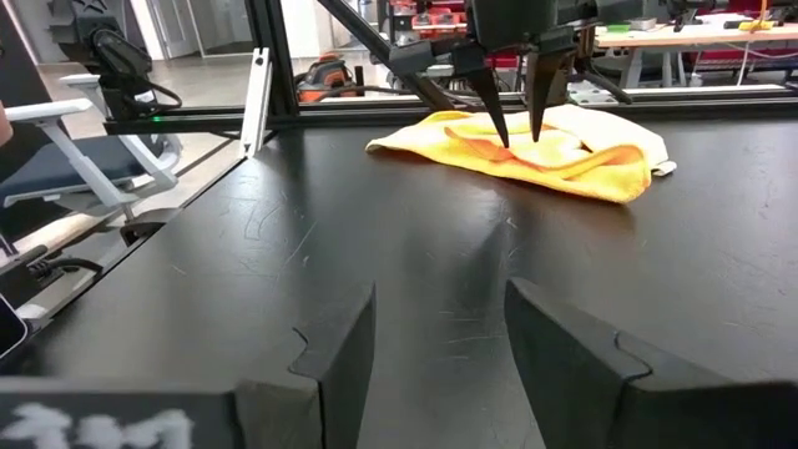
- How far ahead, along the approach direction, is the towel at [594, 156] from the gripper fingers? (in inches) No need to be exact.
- 9 in in the pointing direction.
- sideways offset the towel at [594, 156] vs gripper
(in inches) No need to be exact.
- 6 in to the right or so.
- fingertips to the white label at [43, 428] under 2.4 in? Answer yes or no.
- No
